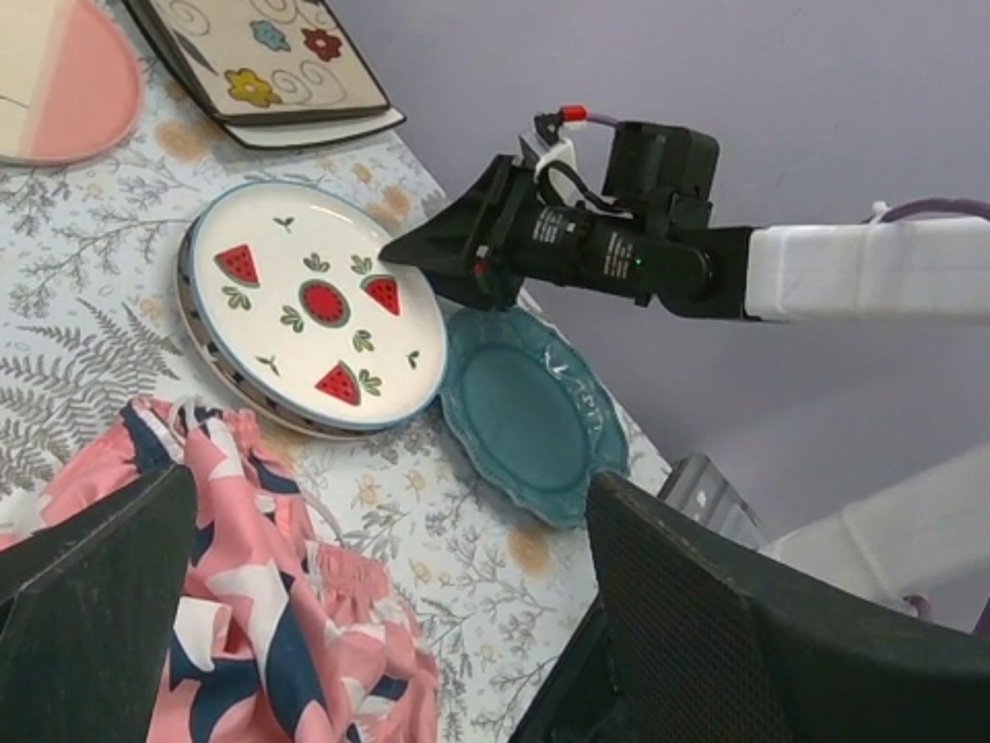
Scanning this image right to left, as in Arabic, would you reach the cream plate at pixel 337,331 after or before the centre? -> after
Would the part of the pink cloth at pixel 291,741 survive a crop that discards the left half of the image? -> no
